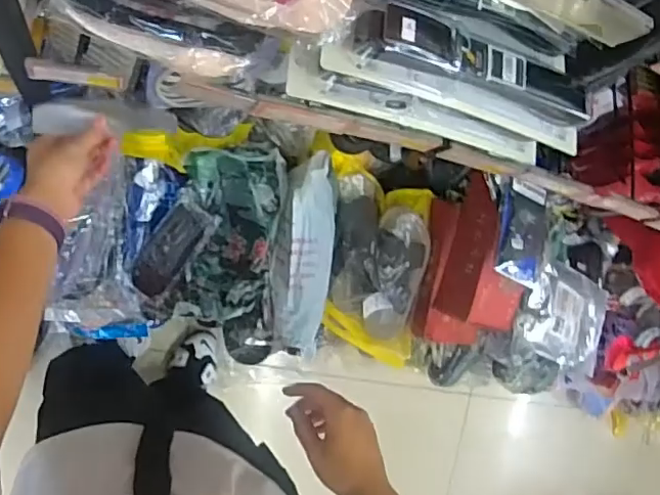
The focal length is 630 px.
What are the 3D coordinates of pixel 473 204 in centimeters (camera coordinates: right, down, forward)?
(26.2, -7.8, 110.9)

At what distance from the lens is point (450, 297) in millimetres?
1135

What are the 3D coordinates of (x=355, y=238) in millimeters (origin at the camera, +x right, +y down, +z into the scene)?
(47, -17, 1151)

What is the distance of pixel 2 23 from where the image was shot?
50.2 cm

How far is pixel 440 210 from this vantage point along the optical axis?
1.168 metres

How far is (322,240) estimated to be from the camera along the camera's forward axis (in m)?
1.085

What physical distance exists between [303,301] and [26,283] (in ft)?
2.208

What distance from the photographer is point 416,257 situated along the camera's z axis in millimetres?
1148

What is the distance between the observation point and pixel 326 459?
0.569 metres

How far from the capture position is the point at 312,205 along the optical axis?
3.454 ft

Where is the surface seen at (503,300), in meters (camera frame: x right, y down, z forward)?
(0.316, 0.086, 1.097)

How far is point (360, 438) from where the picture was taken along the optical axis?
56.9cm

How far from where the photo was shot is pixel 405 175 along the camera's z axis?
1.246 meters
